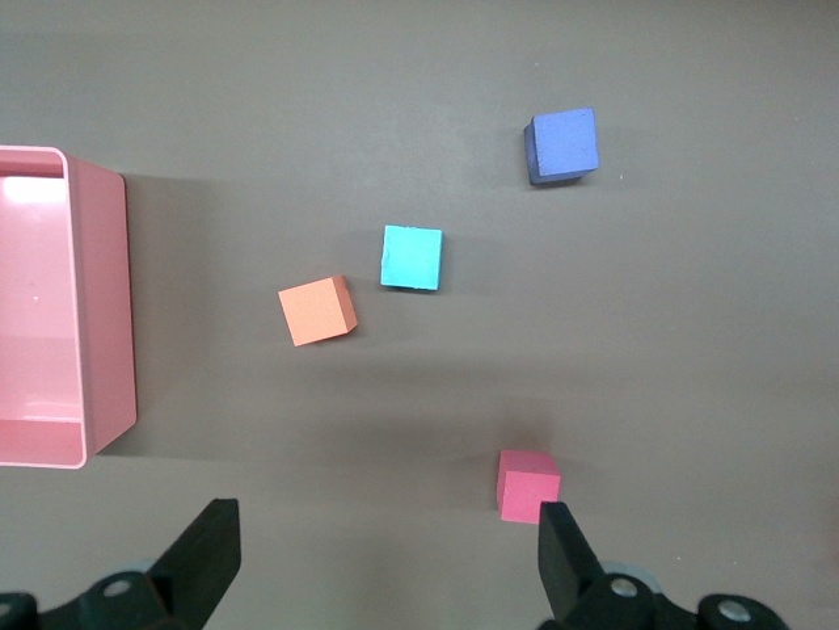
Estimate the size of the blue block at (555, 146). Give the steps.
True size ≈ 6.5 cm
Opposite edges: (528, 151), (595, 141)
Apparent size = √((595 - 528)² + (151 - 141)²) = 68 px
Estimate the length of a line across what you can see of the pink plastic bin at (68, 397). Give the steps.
True size ≈ 31.7 cm
Opposite edges: (68, 155), (68, 467)
Apparent size = 467 - 155 = 312 px
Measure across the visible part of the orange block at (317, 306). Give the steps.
True size ≈ 6.0 cm
Opposite edges: (310, 282), (326, 338)
Apparent size = √((326 - 310)² + (338 - 282)²) = 58 px
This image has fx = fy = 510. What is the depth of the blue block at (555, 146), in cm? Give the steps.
Depth = focal length × true size / apparent size = 510 × 6.5 / 68 = 48.8 cm
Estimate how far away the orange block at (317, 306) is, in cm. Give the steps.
Depth = focal length × true size / apparent size = 510 × 6.0 / 58 = 52.8 cm
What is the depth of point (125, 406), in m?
0.587
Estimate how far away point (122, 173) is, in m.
0.575
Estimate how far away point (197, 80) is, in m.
0.557
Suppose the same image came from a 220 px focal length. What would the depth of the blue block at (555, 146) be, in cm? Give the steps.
Depth = focal length × true size / apparent size = 220 × 6.5 / 68 = 21.0 cm
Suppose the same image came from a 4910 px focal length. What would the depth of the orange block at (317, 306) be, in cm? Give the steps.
Depth = focal length × true size / apparent size = 4910 × 6.0 / 58 = 507.9 cm
